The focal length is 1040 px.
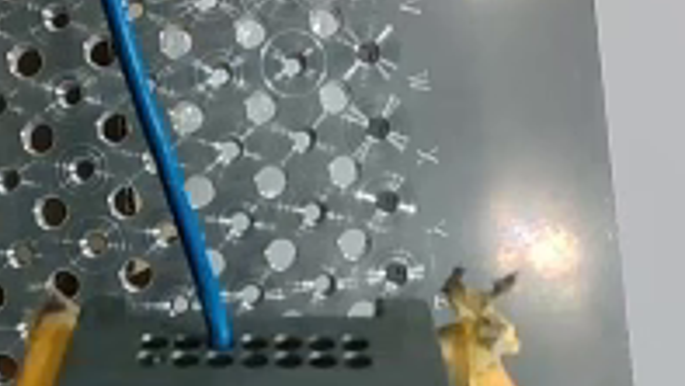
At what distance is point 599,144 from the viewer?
0.32 meters

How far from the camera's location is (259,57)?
297 mm

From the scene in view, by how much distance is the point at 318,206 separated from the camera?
300mm

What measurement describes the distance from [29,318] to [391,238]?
106 millimetres

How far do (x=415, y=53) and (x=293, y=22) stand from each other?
0.04 m

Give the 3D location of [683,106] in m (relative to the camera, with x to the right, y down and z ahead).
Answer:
(0.101, -0.025, 0.326)

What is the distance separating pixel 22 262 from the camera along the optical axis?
287 mm

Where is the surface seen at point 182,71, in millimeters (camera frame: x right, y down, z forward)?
(-45, -34, 294)

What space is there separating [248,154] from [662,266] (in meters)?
0.13

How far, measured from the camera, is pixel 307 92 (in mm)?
299

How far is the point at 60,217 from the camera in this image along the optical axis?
289 millimetres

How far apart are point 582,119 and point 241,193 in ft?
0.33

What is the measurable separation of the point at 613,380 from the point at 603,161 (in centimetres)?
6.4

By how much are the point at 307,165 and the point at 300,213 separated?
14mm

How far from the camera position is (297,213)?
0.983 feet

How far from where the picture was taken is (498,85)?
0.31m

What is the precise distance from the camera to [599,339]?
0.31m

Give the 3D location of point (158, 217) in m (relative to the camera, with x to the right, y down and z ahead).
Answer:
(-0.052, 0.007, 0.295)
